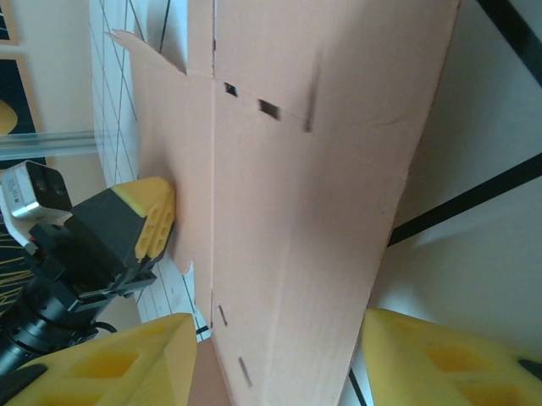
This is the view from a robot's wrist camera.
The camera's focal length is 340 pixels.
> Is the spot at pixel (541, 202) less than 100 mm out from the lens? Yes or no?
yes
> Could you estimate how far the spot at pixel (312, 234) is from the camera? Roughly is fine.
Maybe 124 mm.
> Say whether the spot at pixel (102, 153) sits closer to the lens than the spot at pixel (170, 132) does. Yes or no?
no
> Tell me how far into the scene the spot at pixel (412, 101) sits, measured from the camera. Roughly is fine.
Maybe 80 mm.
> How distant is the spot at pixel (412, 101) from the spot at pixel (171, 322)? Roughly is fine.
My estimate is 80 mm.
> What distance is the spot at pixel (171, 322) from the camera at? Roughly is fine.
I'd estimate 83 mm.
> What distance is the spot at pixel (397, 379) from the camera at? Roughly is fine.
About 69 mm.
